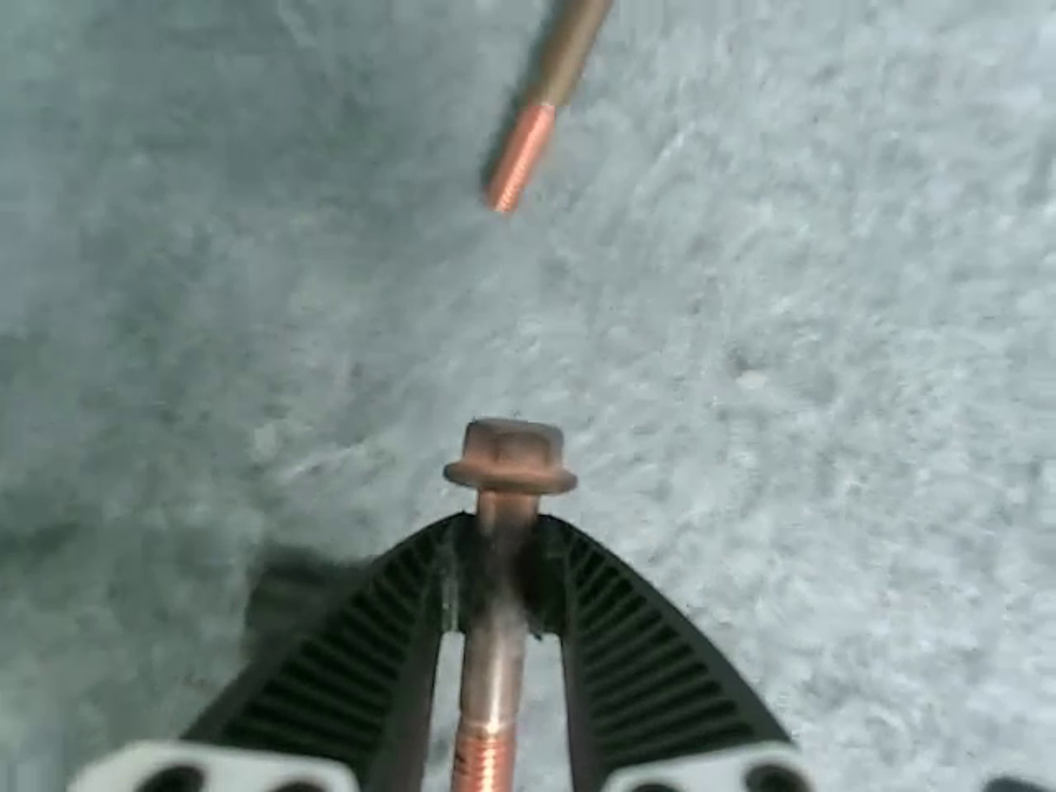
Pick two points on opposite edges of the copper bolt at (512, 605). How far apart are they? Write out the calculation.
Actual size ≈ 5.1 cm
Edge pixels: (509, 419), (516, 752)
Apparent size = √((516 - 509)² + (752 - 419)²) = 333 px
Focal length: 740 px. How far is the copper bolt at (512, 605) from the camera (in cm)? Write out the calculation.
Depth = focal length × actual size / apparent size = 740 × 5.1 / 333 = 11.3 cm
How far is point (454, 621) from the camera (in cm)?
11.0
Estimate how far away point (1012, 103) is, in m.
0.191
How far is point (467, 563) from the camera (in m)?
0.113
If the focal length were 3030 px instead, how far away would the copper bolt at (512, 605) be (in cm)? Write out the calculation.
Depth = focal length × actual size / apparent size = 3030 × 5.1 / 333 = 46.4 cm
